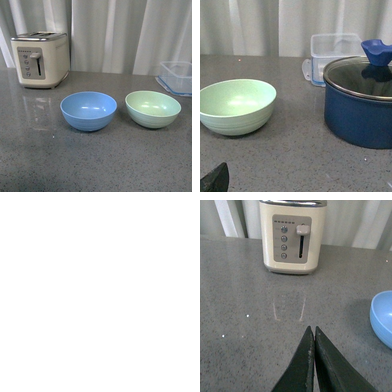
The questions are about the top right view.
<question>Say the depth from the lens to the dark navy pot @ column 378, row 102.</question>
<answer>29.6 centimeters</answer>
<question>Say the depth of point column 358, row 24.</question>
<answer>68.1 centimeters</answer>
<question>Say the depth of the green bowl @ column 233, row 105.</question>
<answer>43.0 centimeters</answer>
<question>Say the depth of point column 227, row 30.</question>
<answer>75.9 centimeters</answer>
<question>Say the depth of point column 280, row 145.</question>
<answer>35.4 centimeters</answer>
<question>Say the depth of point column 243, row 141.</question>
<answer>36.5 centimeters</answer>
